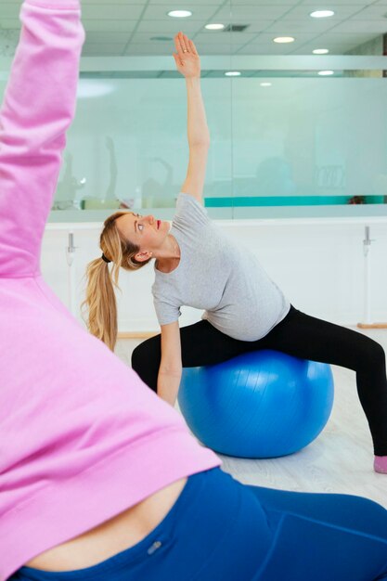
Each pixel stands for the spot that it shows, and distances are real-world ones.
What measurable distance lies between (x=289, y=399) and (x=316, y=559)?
179cm

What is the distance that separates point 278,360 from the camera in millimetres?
2871

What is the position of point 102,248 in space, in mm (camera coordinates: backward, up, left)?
(-2723, 143, 309)

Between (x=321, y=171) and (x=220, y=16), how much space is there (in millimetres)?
1319

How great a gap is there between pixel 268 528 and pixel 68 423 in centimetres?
31

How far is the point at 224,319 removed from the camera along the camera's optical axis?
2848 mm

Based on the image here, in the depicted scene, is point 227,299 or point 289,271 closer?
point 227,299

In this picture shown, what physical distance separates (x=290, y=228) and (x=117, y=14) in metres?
1.92

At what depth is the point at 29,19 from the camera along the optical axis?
91cm

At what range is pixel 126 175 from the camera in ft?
18.8

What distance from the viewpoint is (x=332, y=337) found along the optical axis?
2818mm

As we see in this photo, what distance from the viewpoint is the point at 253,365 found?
9.33 feet

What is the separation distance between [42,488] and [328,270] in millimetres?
5104

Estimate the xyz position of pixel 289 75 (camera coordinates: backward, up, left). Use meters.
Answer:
(-5.74, 1.54, -0.68)

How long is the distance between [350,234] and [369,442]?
2807 millimetres

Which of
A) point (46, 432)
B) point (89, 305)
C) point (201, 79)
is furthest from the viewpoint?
point (201, 79)

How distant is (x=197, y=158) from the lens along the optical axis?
2.95m

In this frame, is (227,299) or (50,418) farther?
(227,299)

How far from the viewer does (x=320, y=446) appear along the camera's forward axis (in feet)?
10.4

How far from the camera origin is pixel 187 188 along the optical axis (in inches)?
113

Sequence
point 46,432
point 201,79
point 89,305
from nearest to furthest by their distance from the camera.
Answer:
point 46,432, point 89,305, point 201,79

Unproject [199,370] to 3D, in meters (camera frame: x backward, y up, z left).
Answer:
(-2.93, -0.29, -0.02)
